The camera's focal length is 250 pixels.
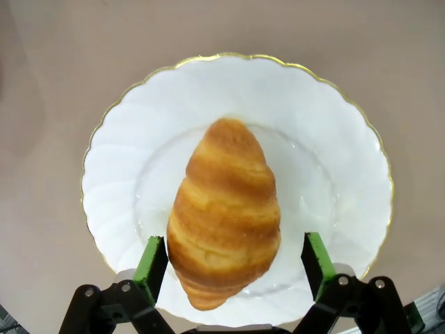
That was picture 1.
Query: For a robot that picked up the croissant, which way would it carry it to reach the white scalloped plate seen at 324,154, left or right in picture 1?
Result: Right.
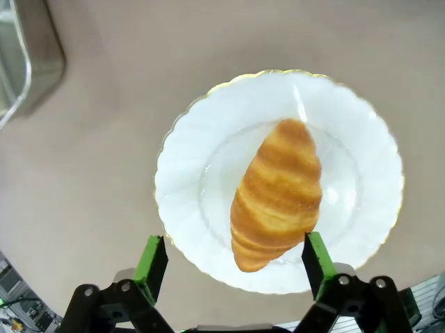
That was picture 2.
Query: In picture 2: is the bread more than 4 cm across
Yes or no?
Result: Yes.
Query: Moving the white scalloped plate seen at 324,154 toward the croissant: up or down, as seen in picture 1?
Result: Down.
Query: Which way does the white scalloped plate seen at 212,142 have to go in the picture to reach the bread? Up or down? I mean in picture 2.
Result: Down.
